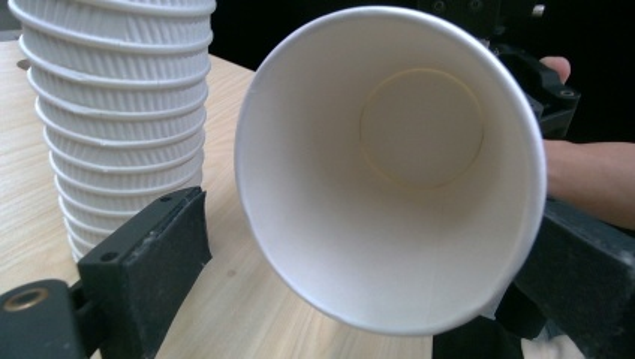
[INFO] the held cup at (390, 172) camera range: 13 cm
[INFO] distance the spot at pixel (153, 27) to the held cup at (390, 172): 11 cm
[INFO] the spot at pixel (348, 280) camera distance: 10 cm
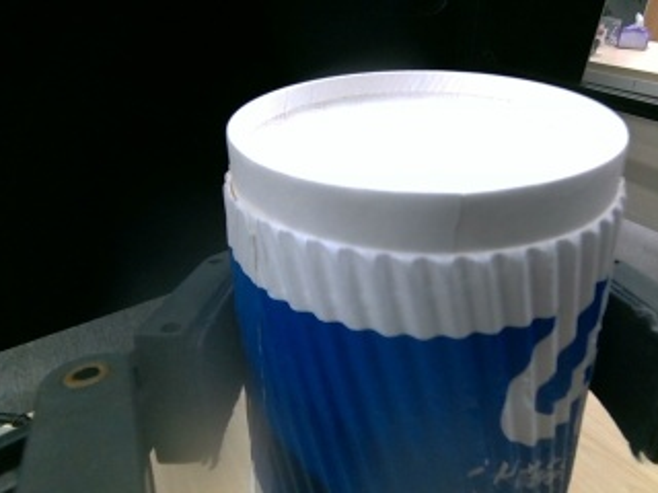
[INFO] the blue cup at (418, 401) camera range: 6 cm
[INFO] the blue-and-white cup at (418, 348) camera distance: 6 cm
